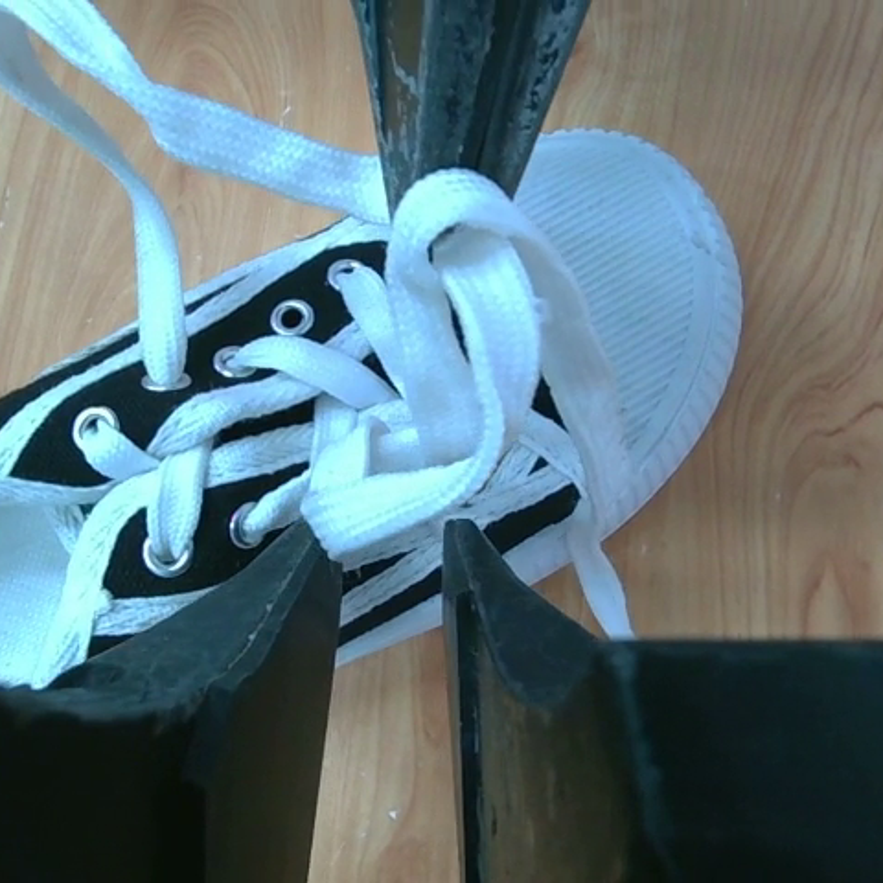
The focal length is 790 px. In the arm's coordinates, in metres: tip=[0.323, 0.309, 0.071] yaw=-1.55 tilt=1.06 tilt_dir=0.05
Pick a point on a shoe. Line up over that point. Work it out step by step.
Shoe: pixel (378, 387)
Where the gripper would land: (389, 532)
Error right in the picture ≈ -0.003 m
Error up in the picture ≈ 0.029 m
Picture right, in the arm's axes = (cos(yaw), sin(yaw)) = (cos(-1.55), sin(-1.55)) = (0.021, -1.000)
Picture up, in the arm's axes = (-sin(yaw), cos(yaw)) = (1.000, 0.021)
Move = error right × picture right + error up × picture up = -0.003 × (0.021, -1.000) + 0.029 × (1.000, 0.021) = (0.029, 0.004) m
Target = tip + move = (0.323, 0.309) + (0.029, 0.004) = (0.352, 0.313) m
Distance to move = √(0.029² + 0.004²) = 0.029 m
Lined up already (within 0.02 m)? 0.029 ≥ 0.02, so no
